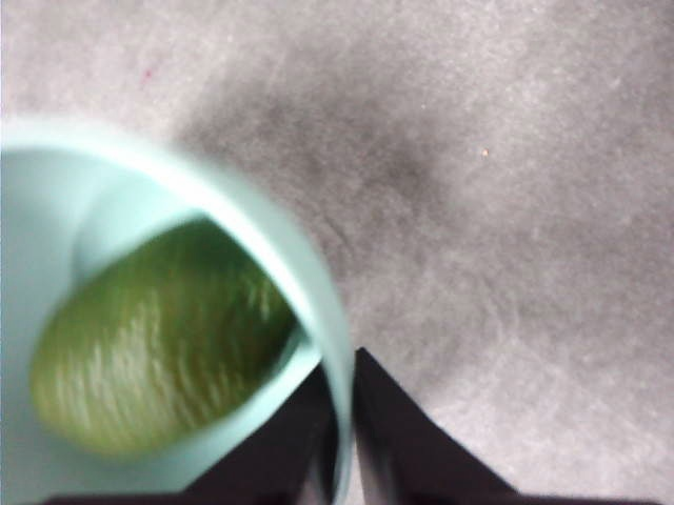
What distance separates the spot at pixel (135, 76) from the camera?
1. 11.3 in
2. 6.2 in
2. 6.2 in
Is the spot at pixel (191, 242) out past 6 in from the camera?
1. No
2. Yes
1. No
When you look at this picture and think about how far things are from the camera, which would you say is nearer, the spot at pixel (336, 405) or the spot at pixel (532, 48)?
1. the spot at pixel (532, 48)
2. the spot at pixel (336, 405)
2. the spot at pixel (336, 405)
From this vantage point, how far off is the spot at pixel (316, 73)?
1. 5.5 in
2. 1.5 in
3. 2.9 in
1. 5.5 in
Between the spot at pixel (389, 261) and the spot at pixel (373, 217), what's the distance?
0.6 in
